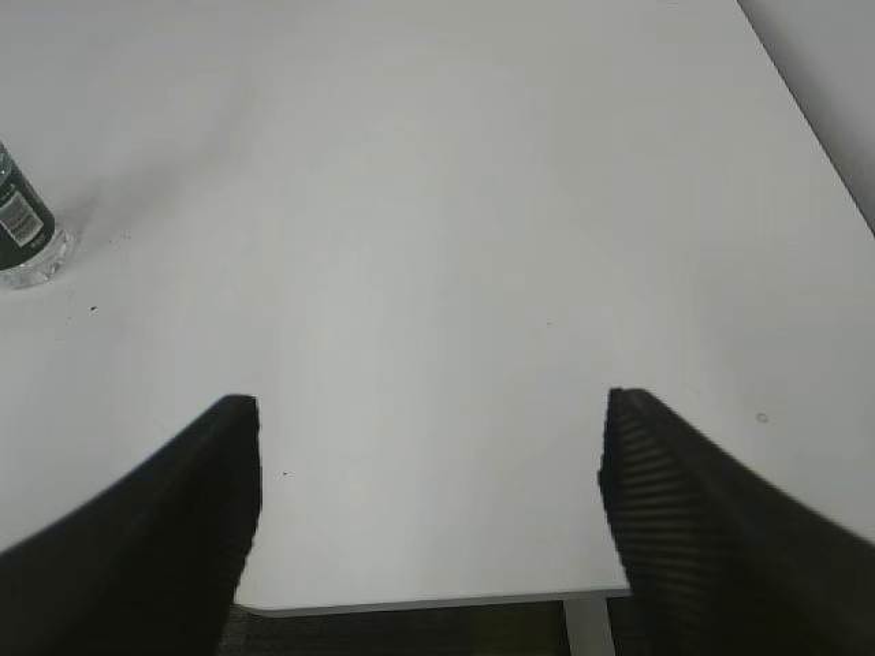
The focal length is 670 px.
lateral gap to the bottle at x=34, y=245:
left 24.6 cm
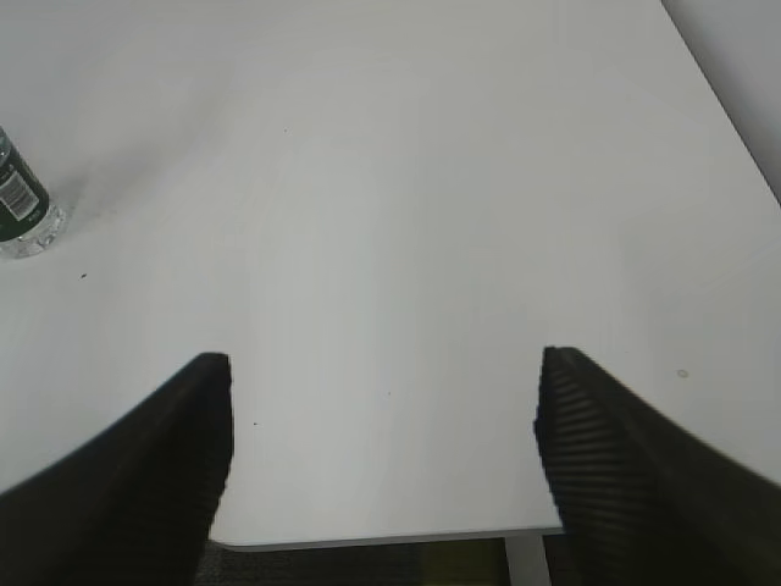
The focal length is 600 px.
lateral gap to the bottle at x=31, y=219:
left 24.5 cm
